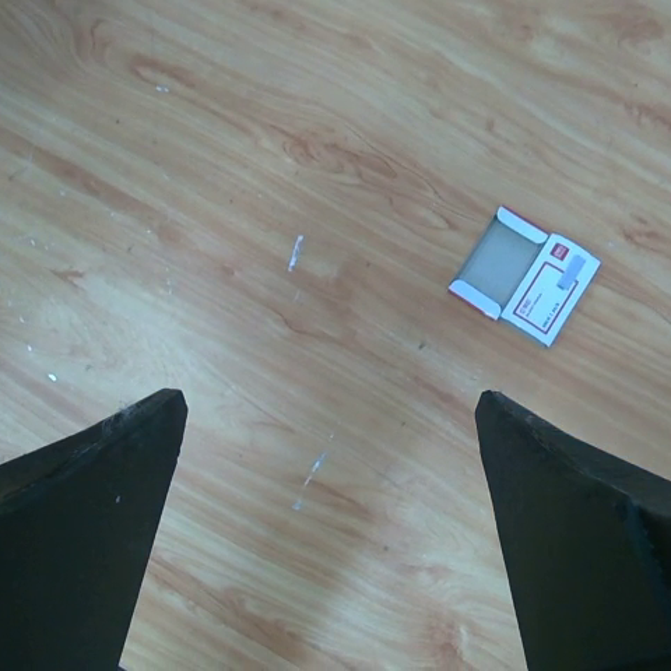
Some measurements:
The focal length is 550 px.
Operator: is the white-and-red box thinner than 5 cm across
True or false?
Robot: false
